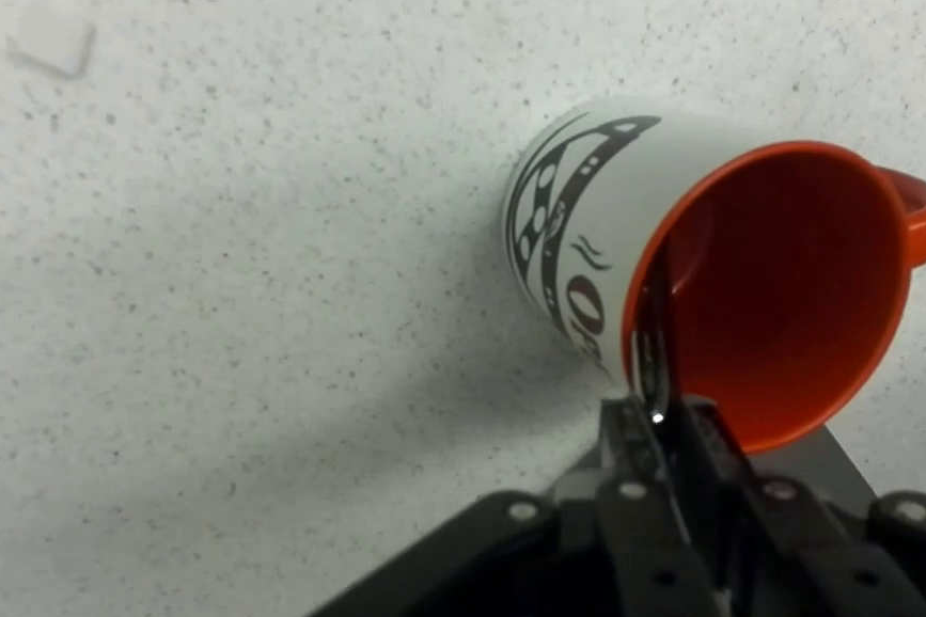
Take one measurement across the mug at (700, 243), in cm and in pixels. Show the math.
True size ≈ 12.3 cm
Edges: (527, 151), (889, 344)
Size in pixels = √((889 - 527)² + (344 - 151)²) = 410 px
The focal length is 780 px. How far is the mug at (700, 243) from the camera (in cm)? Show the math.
Depth = focal length × true size / size in pixels = 780 × 12.3 / 410 = 23.4 cm
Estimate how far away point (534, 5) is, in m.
0.243
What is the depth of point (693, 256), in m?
0.275
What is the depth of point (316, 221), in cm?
24.7
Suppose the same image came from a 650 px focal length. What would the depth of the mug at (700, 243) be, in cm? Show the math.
Depth = focal length × true size / size in pixels = 650 × 12.3 / 410 = 19.5 cm
